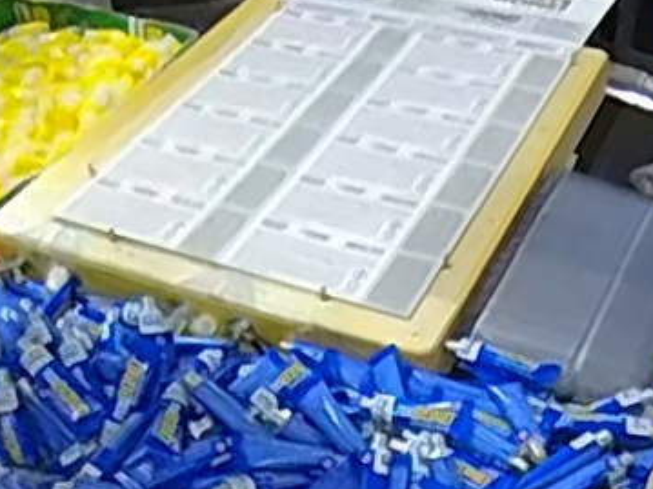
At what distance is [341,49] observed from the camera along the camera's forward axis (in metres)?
0.821

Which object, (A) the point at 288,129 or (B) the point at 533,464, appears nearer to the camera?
(B) the point at 533,464

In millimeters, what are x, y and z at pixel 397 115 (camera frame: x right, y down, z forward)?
(49, -88, 746)

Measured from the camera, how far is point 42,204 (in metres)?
0.681

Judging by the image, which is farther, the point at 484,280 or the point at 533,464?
the point at 484,280

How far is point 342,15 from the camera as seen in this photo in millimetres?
873

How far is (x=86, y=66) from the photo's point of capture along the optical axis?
869 millimetres

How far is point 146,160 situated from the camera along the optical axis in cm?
71.9

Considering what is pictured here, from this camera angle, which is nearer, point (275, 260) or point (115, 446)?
point (115, 446)

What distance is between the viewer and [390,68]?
795 millimetres

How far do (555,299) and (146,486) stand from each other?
24.2cm

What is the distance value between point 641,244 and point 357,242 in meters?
0.166

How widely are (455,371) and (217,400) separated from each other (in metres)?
0.126

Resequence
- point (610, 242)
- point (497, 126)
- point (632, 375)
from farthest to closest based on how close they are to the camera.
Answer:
point (497, 126)
point (610, 242)
point (632, 375)

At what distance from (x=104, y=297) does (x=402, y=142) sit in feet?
0.712

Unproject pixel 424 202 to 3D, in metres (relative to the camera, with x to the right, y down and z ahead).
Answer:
(0.059, -0.025, 0.659)

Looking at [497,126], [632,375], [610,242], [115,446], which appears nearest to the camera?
[115,446]

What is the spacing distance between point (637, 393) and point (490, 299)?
0.314ft

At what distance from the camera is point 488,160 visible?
0.690m

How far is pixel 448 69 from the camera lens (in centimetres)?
78.8

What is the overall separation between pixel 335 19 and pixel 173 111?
0.576ft

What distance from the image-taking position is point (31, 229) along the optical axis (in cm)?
66.0

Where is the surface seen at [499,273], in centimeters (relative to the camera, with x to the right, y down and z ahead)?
(9.7, 1.6, 60.7)
